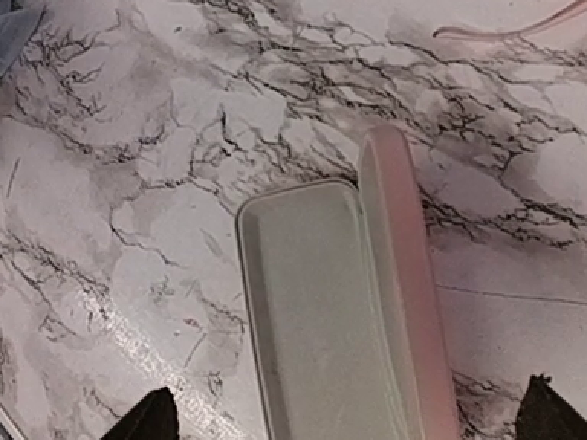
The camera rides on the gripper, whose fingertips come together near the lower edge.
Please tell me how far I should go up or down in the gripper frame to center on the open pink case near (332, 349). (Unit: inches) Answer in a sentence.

You'd move 4.6 inches down.

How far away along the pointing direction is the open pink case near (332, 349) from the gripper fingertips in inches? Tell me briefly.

5.0 inches from the fingertips.

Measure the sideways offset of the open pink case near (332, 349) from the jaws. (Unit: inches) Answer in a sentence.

I'd say 0.2 inches to the left.

